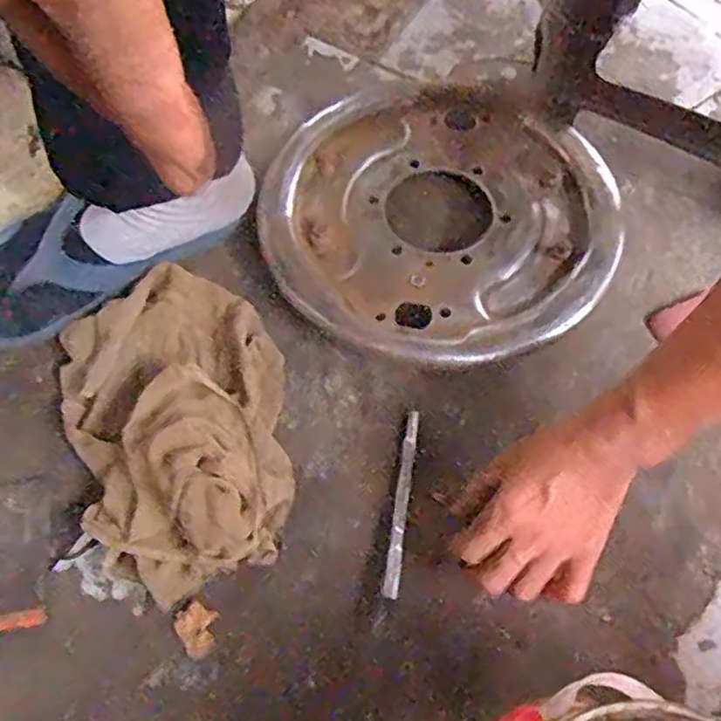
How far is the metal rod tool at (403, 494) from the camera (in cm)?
49.8
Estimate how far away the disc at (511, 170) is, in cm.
59.8
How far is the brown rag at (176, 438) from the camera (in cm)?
50.9
